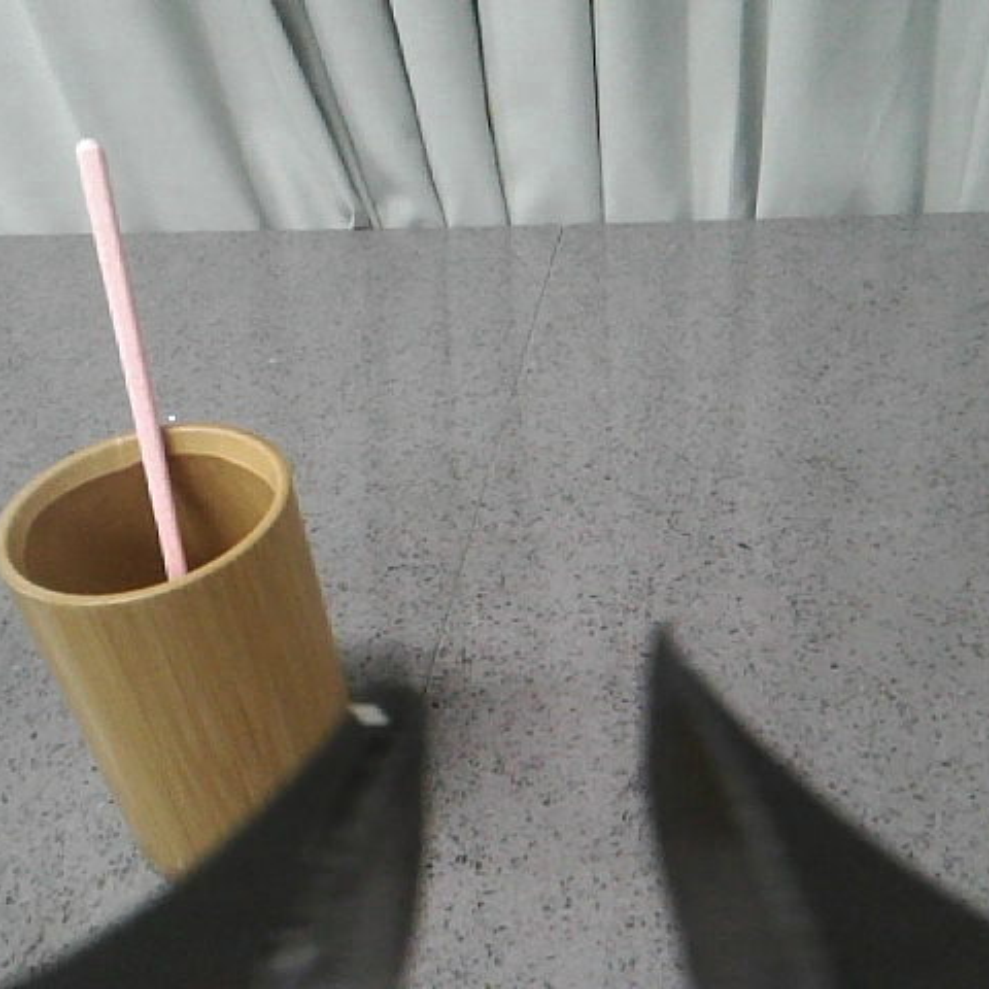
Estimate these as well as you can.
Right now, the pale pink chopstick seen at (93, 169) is 249 millimetres from the gripper tips.
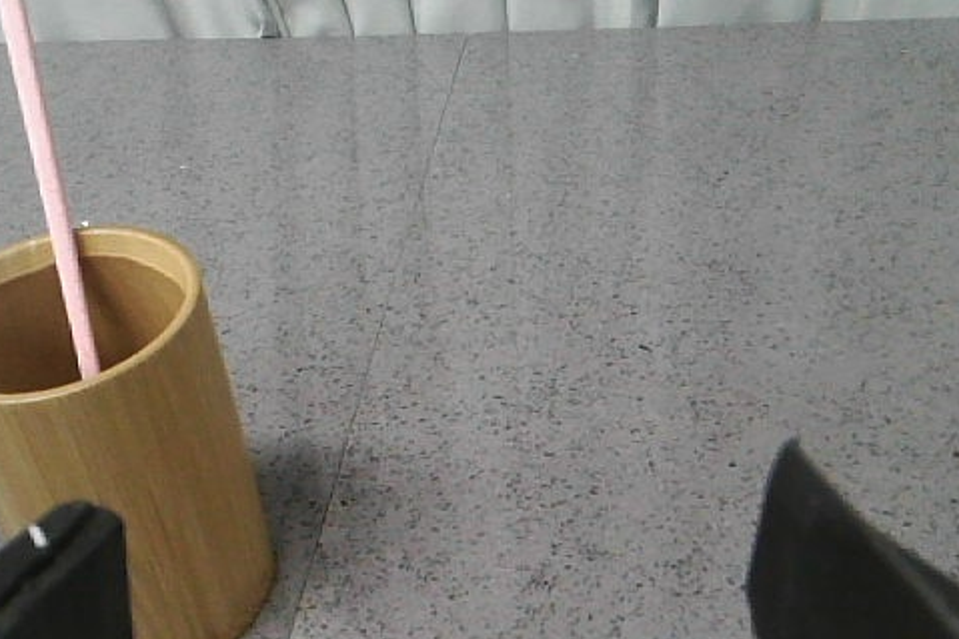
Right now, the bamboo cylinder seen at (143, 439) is 177 millimetres from the gripper tips.
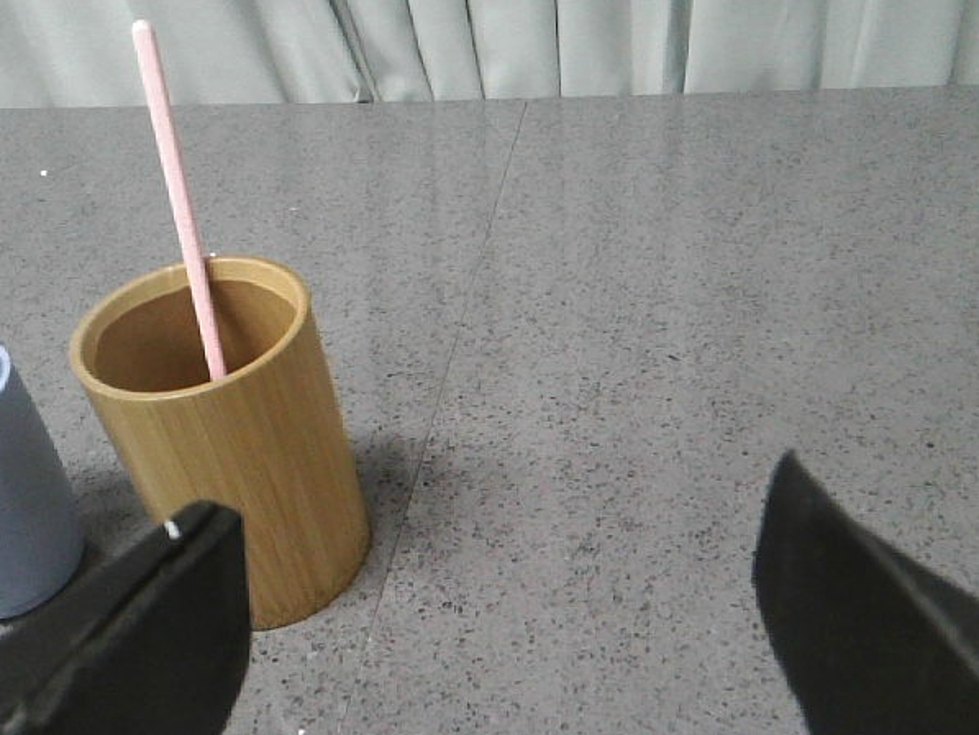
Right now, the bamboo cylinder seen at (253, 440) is 177 millimetres from the gripper tips.
